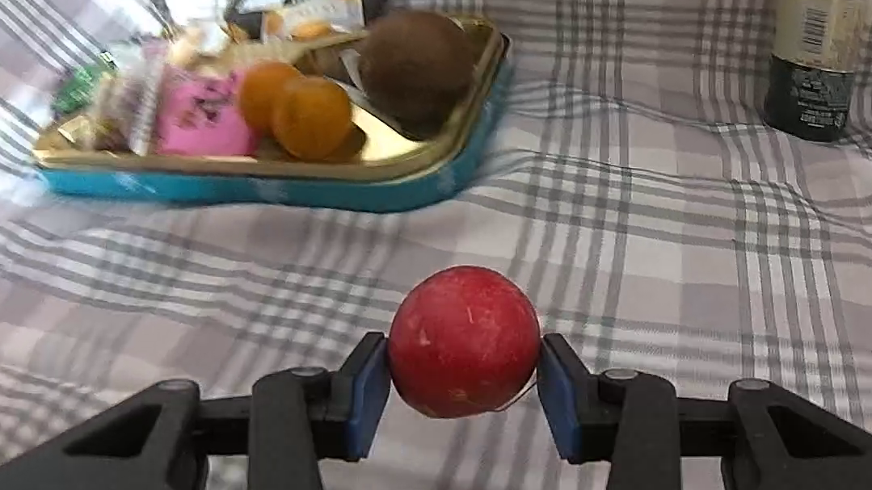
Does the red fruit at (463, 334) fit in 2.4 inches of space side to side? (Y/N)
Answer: Y
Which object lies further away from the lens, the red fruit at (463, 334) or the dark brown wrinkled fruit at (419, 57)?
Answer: dark brown wrinkled fruit
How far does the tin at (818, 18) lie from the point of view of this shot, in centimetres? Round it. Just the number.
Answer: 30
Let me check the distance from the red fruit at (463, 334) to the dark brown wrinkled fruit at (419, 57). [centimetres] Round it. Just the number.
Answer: 21
